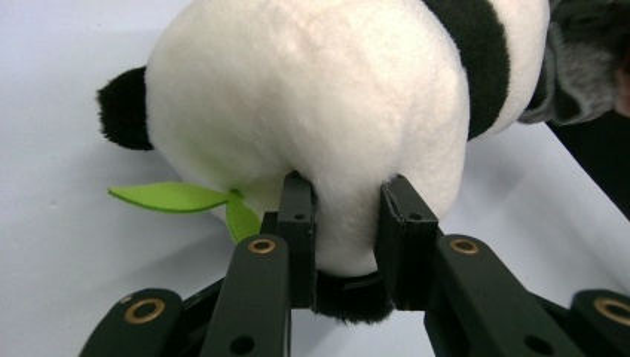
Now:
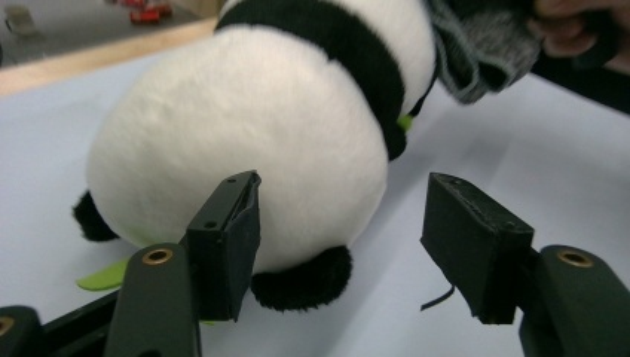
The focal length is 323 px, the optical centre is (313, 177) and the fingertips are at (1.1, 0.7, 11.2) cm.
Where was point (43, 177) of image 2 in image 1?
[62, 34]
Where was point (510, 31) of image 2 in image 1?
[601, 73]
